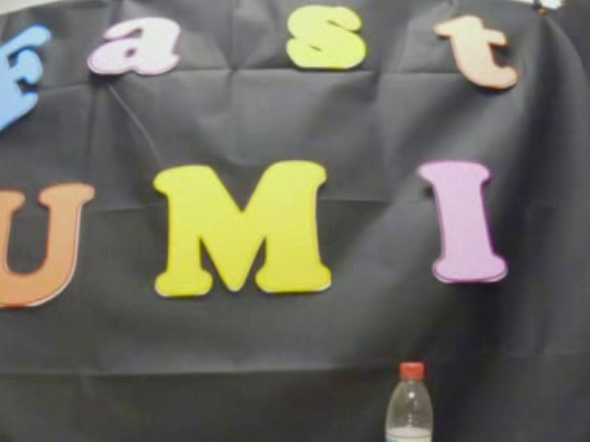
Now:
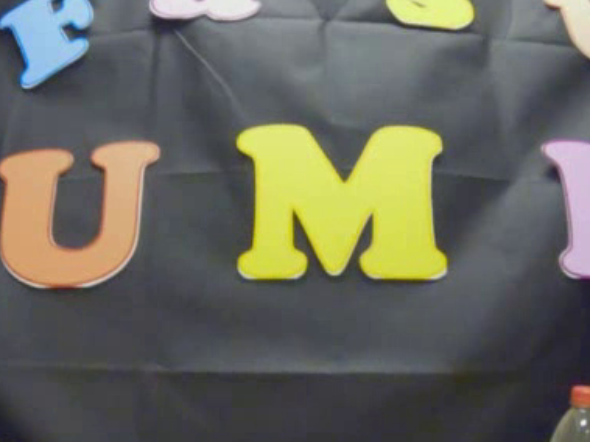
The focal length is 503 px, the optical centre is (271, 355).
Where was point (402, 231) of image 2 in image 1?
[291, 251]
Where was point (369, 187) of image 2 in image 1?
[263, 215]
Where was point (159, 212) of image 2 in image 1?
[93, 242]
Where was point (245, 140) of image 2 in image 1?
[161, 181]
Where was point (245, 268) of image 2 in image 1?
[161, 287]
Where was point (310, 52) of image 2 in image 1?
[218, 100]
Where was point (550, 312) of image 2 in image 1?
[428, 313]
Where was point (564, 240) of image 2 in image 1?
[438, 250]
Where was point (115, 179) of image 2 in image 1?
[58, 216]
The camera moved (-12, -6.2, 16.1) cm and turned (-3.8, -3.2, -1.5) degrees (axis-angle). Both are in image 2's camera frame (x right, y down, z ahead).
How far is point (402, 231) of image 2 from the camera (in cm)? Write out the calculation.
In image 1: (291, 251)
Lens distortion: too large to triangulate
Estimated depth ≈ 80.4 cm
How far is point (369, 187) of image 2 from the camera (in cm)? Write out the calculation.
In image 1: (263, 215)
Lens distortion: too large to triangulate
Estimated depth ≈ 80.0 cm
